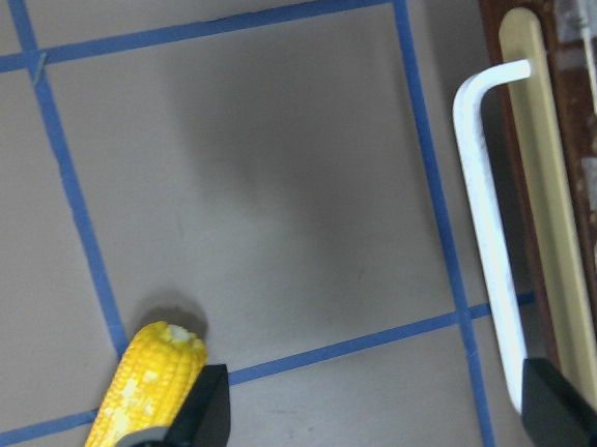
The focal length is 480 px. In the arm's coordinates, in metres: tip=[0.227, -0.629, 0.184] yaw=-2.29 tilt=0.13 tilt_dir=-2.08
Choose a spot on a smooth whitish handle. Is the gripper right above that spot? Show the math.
Smooth whitish handle: at (473, 151)
Where the gripper would land: (321, 259)
Gap right in the image ~ 0.070 m
Gap up in the image ~ 0.073 m
Image right, in the arm's axes = (cos(yaw), sin(yaw)) = (cos(-2.29), sin(-2.29)) = (-0.659, -0.752)
Image up, in the arm's axes = (-sin(yaw), cos(yaw)) = (0.752, -0.659)
Move = gap right * image right + gap up * image up = 0.070 * (-0.659, -0.752) + 0.073 * (0.752, -0.659) = (0.009, -0.101) m
New position = tip + move = (0.227, -0.629) + (0.009, -0.101) = (0.236, -0.730) m
Distance to move = sqrt(0.009**2 + (-0.101)**2) = 0.101 m
Lined up (within 0.02 m)? 0.101 >= 0.02, so no
